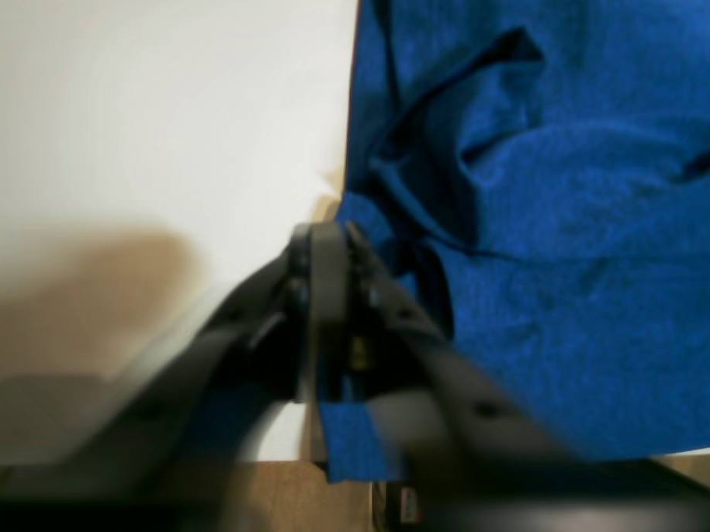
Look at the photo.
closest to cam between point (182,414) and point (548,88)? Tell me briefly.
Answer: Point (182,414), I think.
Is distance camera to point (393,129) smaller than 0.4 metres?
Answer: yes
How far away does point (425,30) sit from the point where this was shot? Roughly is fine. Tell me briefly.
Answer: About 0.18 metres from the camera.
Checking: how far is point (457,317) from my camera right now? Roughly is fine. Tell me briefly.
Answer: Approximately 0.16 metres.
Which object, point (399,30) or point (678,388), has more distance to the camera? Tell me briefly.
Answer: Point (678,388) is deeper.
